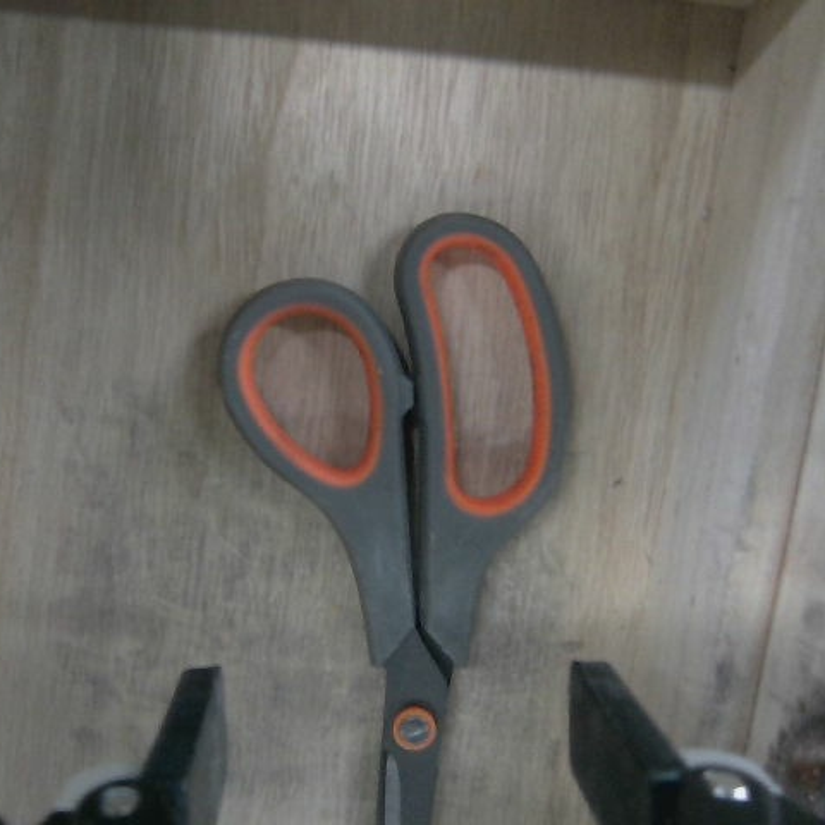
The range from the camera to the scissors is 18.1 cm.
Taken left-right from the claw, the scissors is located 0.8 cm to the right.
